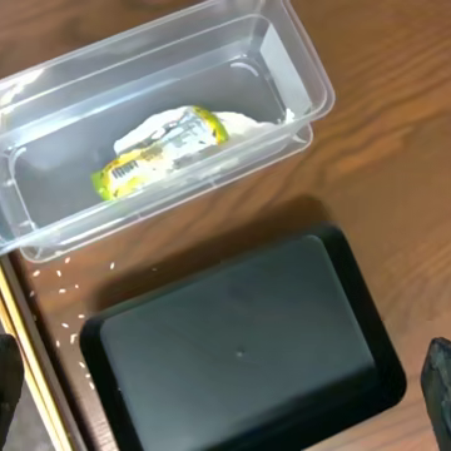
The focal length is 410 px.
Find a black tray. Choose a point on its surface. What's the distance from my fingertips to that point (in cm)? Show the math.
Where the fingertips would meet: at (215, 372), depth ≈ 9.5 cm
Black tray: at (243, 361), depth ≈ 40.7 cm
Ahead = object depth − fingertip depth = 40.7 − 9.5 = 31.2 cm
Right of the fingertips ≈ 2.7 cm
Down from the fingertips ≈ 10.3 cm
Distance = √(ahead² + right² + down²) = √(31.2² + 2.7² + 10.3²) = 33.0 cm
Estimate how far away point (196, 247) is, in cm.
42.1
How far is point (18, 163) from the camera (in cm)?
41.9
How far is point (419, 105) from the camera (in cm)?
45.6
